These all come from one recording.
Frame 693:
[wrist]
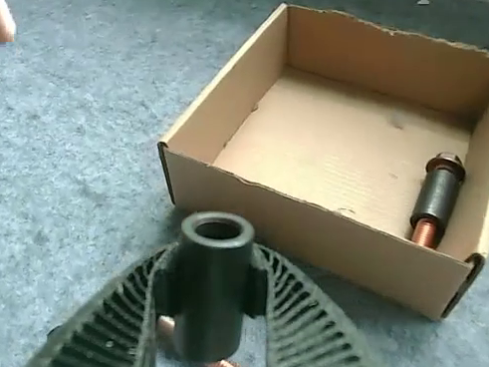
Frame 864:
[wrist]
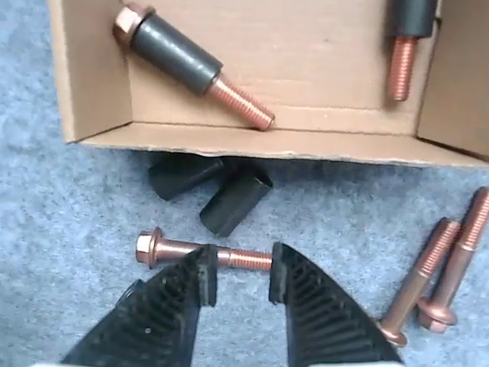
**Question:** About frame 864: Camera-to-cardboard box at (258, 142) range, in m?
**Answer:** 0.145 metres

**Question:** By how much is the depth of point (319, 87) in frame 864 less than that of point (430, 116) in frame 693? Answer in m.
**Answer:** 0.130 metres

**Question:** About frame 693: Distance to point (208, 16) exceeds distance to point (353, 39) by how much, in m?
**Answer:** 0.103 metres

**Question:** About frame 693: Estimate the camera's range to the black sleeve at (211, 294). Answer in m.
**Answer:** 0.113 metres

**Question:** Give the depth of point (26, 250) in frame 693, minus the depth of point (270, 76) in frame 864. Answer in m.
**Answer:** 0.074 metres

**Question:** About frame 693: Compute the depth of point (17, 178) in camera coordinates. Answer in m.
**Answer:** 0.277 metres

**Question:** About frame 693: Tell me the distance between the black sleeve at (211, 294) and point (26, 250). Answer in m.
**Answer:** 0.170 metres

